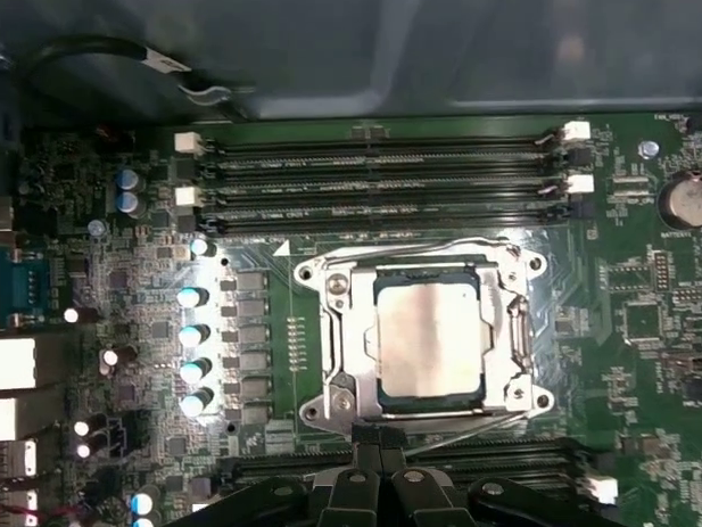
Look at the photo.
Input: Out of pixel 149,354 and pixel 220,59, which one is the farther away?
Output: Pixel 149,354
Input: Compute the depth of pixel 42,179 in camera coordinates.
Output: Approx. 18.2cm
Input: Give me the depth of pixel 694,406.
Output: Approx. 18.8cm
Input: What's the camera's distance to pixel 602,347?
Output: Approx. 18.8cm
Input: What's the camera's distance to pixel 597,394?
Output: Approx. 18.7cm
Input: Report the depth value at pixel 328,224.
Output: Approx. 18.5cm
Input: In three-dimensional space, how far apart are pixel 597,394 and pixel 149,354?
Output: Approx. 18.6cm
